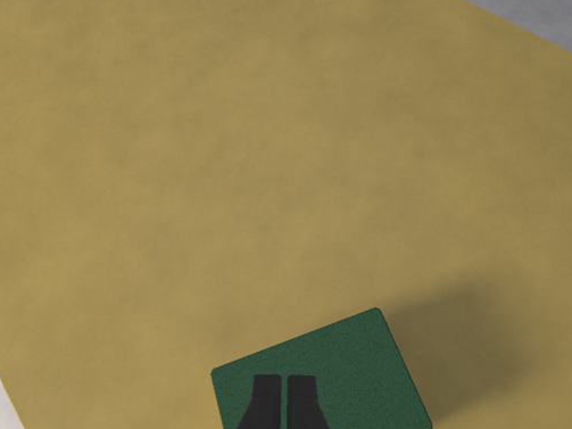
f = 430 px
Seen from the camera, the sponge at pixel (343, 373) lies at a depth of 0.25 metres.
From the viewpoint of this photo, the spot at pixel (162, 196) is 0.38 metres away.
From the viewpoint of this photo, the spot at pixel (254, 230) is 0.35 metres away.
